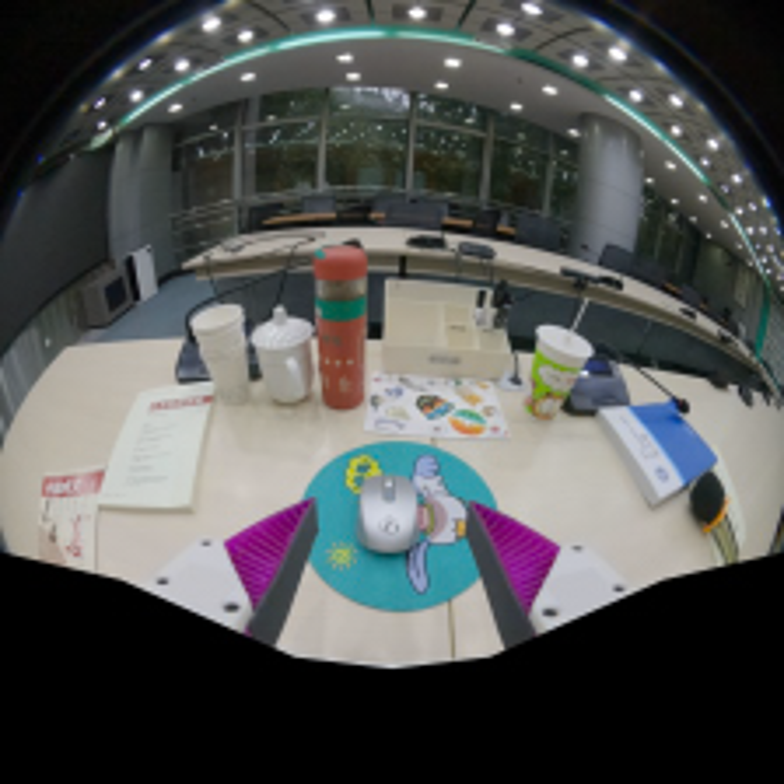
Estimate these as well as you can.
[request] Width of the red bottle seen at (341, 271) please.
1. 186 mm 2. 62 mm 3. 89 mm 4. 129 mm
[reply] 2. 62 mm
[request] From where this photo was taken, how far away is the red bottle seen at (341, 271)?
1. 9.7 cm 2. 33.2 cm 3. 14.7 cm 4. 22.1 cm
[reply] 2. 33.2 cm
